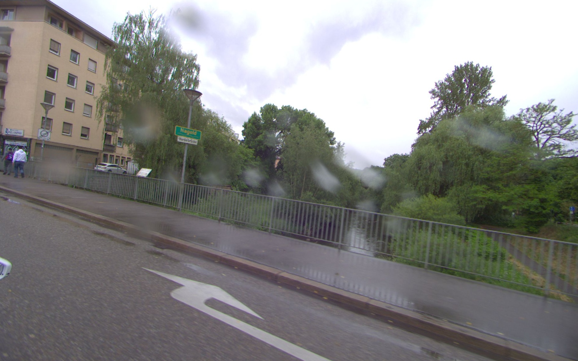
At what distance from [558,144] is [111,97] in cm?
5688

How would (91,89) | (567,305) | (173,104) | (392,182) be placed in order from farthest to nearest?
(392,182), (91,89), (173,104), (567,305)

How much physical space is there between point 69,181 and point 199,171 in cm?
2185

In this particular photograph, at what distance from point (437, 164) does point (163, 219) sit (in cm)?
4464

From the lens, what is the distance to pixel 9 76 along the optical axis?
1312 inches

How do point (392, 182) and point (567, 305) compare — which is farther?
point (392, 182)

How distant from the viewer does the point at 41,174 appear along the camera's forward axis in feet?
55.6

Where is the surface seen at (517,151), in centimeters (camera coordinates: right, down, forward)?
(2913, -454, 3814)

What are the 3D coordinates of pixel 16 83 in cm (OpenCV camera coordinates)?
(-3062, -1133, 3317)

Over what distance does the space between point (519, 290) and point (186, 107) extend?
1243 inches

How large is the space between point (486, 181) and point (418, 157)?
1158 centimetres

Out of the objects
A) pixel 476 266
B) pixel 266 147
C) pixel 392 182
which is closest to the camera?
pixel 476 266

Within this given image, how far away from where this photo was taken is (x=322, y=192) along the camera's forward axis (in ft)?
133

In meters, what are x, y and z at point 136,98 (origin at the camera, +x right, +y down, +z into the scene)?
(-15.20, -8.59, 29.29)

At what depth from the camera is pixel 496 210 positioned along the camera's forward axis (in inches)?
2209

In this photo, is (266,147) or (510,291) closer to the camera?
(510,291)

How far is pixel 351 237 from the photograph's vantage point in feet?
24.0

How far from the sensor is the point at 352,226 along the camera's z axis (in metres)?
7.41

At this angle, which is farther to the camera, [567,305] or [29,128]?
[29,128]

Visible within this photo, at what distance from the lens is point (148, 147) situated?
97.3 ft

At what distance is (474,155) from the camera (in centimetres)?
4387

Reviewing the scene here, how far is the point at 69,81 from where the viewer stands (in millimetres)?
38056

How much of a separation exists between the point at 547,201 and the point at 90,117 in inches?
2346
